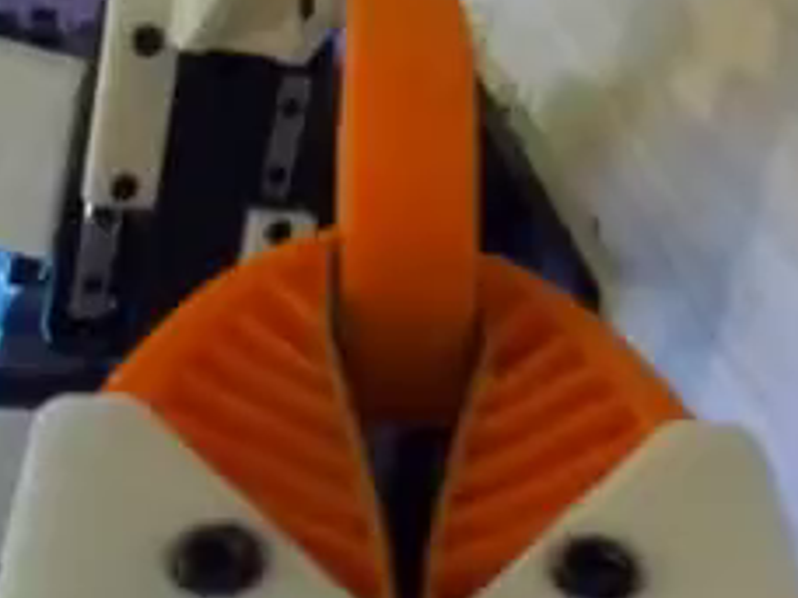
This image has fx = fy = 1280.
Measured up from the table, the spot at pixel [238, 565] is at 0.213m.
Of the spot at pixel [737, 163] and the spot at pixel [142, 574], the spot at pixel [737, 163] is lower.
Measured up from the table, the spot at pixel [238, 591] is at 0.214m.
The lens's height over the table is 0.245m.
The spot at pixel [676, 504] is 0.172m above the table.
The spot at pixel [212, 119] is 0.166m above the table.
